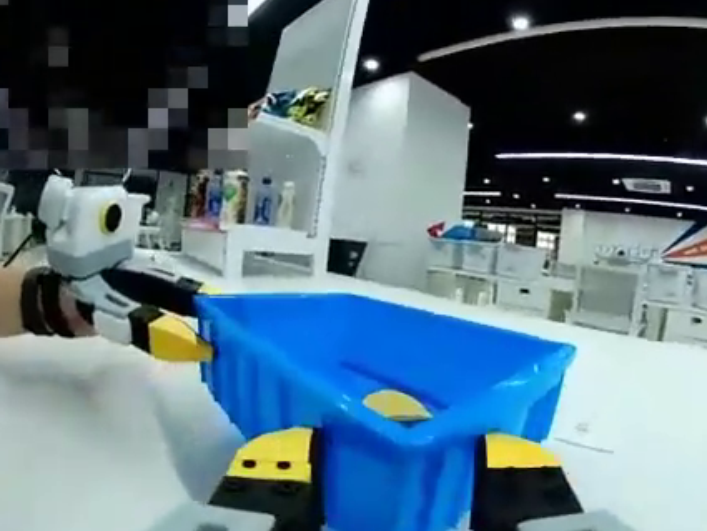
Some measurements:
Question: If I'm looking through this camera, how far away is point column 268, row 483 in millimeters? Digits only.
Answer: 72

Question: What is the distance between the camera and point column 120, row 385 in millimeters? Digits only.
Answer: 285

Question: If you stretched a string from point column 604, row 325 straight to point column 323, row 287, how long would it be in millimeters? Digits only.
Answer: 1740

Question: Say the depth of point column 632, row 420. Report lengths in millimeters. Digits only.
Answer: 268

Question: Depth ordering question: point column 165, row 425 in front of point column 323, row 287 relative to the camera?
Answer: Yes

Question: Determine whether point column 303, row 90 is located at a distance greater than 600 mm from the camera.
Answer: Yes

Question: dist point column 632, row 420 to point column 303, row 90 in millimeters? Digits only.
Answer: 1361

